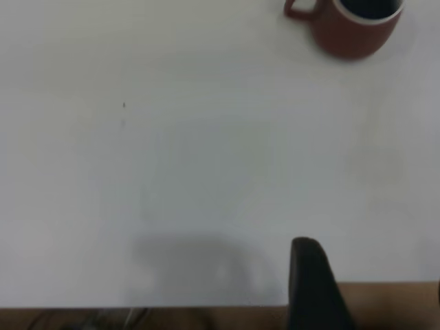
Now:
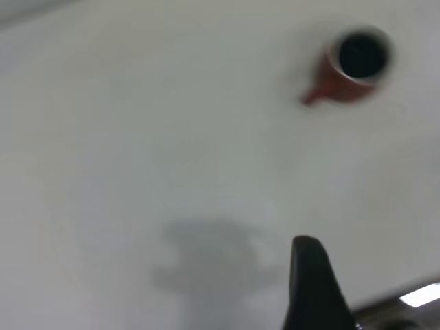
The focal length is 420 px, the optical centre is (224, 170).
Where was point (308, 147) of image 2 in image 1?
[420, 84]
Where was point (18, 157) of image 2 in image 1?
out of view
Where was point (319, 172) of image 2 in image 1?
[423, 116]
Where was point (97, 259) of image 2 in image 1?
[137, 118]
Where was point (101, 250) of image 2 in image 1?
[145, 110]
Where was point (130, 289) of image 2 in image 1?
[161, 164]
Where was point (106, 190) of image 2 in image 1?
[175, 49]
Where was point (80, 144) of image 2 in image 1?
out of view
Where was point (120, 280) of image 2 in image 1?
[155, 150]
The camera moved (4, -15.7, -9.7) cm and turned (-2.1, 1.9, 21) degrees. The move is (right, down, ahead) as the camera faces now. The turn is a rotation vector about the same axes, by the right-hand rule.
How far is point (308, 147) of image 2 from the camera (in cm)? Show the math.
Match in image 1: (420, 84)
Lens distortion: small
Corrected for the turn = (420, 84) rotated by (2.1, -1.9, -21) degrees = (359, 7)
Disparity in y = 7 − 147 = -140 px
Pixels from centre = 7 − 170 = -163 px
Depth = (focal length × move down − pixels from centre × move ahead) / disparity = (420 × (-15.7) − (-163) × (-9.7)) / (-140) = (-6594 − 1581.1) / (-140) = -8175.1 / (-140) = 58.4 cm
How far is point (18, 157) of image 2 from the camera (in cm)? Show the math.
Match in image 1: out of view, so can't triangulate
Depth ≈ 60.4 cm
